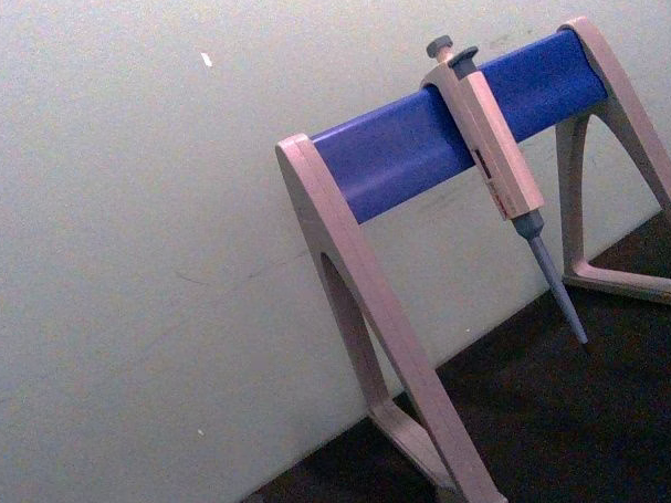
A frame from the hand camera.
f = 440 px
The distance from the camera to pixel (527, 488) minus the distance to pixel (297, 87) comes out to -0.126 meters.
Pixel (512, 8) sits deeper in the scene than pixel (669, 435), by 0.181 meters.
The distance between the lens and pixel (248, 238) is 0.377 meters.
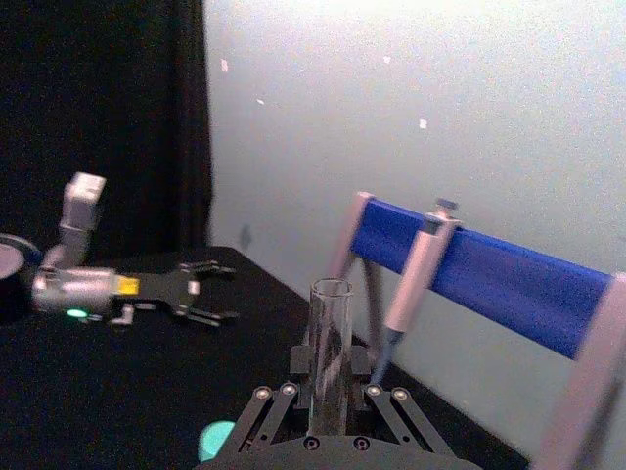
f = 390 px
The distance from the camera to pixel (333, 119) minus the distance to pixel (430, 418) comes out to 0.165 meters.
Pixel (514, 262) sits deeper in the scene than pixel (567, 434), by 0.050 meters.
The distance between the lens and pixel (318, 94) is 0.682 meters.
